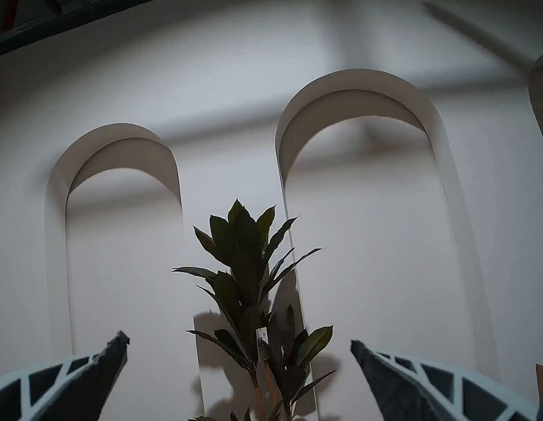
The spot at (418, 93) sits 167 centimeters from the camera.
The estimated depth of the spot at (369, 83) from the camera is 181 centimeters.
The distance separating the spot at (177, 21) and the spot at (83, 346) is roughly 191 centimeters.
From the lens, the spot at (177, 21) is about 191 centimeters away.
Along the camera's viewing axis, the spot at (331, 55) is 175 centimeters out.
